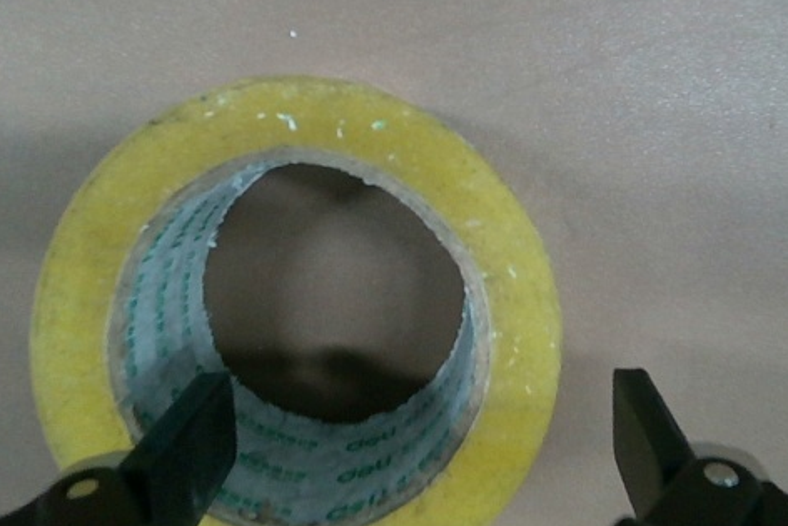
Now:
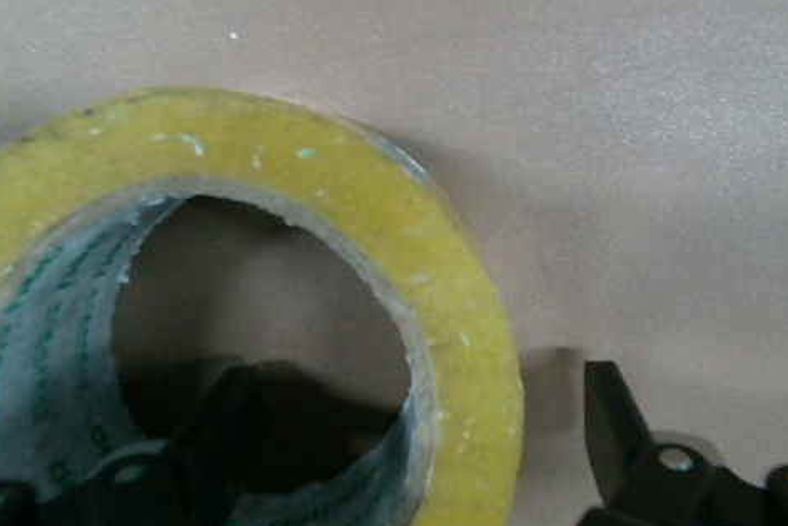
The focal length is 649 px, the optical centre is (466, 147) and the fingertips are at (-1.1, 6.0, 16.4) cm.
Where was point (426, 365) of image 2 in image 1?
[481, 294]
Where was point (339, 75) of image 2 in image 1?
[385, 64]
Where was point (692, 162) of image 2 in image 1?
[693, 125]
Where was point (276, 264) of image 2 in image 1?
[337, 228]
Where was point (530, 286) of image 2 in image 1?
[556, 238]
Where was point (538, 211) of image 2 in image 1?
[561, 173]
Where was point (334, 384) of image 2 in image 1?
[386, 344]
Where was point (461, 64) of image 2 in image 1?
[489, 49]
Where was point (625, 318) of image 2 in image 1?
[640, 264]
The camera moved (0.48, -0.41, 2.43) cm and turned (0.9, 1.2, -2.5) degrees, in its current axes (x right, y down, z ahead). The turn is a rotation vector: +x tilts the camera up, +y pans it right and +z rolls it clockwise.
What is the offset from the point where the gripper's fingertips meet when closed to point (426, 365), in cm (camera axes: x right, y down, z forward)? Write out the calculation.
Match in image 1: (481, 294)
Lens distortion: small
With the camera's turn undone = (481, 294) rotated by (-0.9, -1.2, 2.5) degrees = (461, 305)
Parallax in y = 305 - 365 = -60 px
Pixels from centre = 305 - 147 = 158 px
Depth = (focal length * move down - pixels from centre * move ahead) / parallax = (649 * (-0.41) - 158 * 2.43) / (-60) = (-266.09 - 383.94) / (-60) = -650.03 / (-60) = 10.8 cm
Right of the camera = (x - centre x) * depth / focal length = (426 - 466) * 10.8 / 649 = -0.7 cm
Down from the camera = (y - centre y) * depth / focal length = (365 - 147) * 10.8 / 649 = 3.6 cm
Offset = (right, down, depth) - fingertips = (-0.7, 3.6, 10.8) - (-1.1, 6.0, 16.4) = (0.4, -2.4, -5.6) cm
If I closed now, would that point be between the fingertips? no
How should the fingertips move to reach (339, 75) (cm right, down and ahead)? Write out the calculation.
Match in image 1: (385, 64)
Lens distortion: small
With the camera's turn undone = (385, 64) rotated by (-0.9, -1.2, 2.5) degrees = (375, 70)
Parallax in x = 375 - 339 = 36 px
Pixels from centre = 375 - 466 = -91 px
Depth = (focal length * move right - pixels from centre * move ahead) / parallax = (649 * 0.48 - (-91) * 2.43) / 36 = (311.52 - (-221.13)) / 36 = 532.65 / 36 = 14.8 cm
Right of the camera = (x - centre x) * depth / focal length = (339 - 466) * 14.8 / 649 = -2.9 cm
Down from the camera = (y - centre y) * depth / focal length = (75 - 147) * 14.8 / 649 = -1.6 cm
Offset = (right, down, depth) - fingertips = (-2.9, -1.6, 14.8) - (-1.1, 6.0, 16.4) = (-1.8, -7.6, -1.6) cm
If I closed now, would that point be between the fingertips? no
